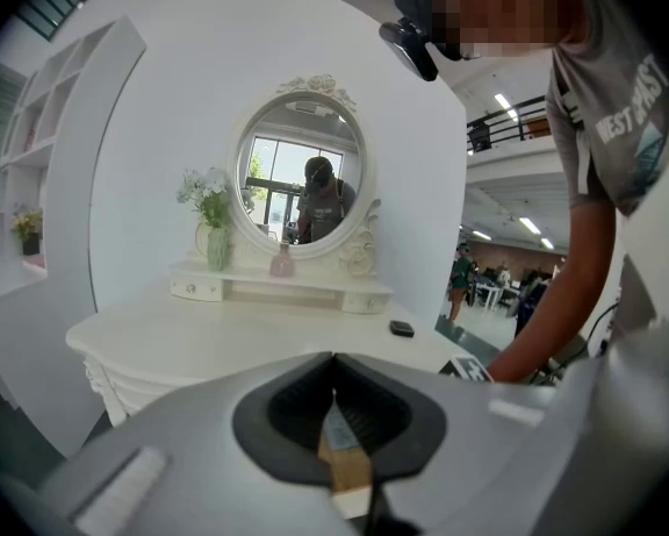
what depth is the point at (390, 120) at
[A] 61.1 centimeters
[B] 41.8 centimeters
[A]
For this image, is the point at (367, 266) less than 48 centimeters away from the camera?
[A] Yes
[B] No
[B]
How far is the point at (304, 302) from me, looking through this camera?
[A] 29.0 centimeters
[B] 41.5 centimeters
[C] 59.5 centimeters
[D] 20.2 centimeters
[C]
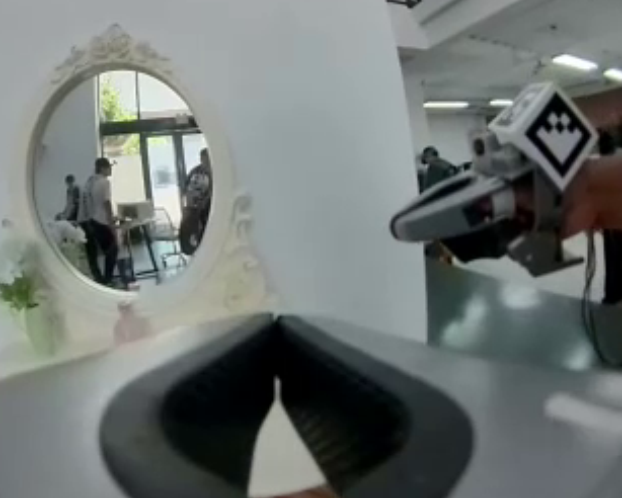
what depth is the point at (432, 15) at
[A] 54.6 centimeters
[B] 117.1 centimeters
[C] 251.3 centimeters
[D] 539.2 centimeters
[C]
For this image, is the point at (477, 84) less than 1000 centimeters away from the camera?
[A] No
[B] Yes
[B]
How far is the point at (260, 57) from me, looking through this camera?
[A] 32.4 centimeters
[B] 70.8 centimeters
[B]
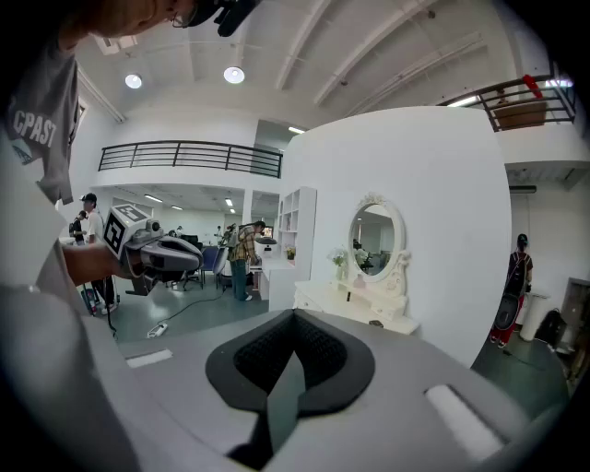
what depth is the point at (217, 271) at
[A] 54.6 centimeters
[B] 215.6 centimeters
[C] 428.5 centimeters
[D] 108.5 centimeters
[B]
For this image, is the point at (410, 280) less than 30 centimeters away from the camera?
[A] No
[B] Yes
[A]
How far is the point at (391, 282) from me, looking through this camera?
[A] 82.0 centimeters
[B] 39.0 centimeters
[A]
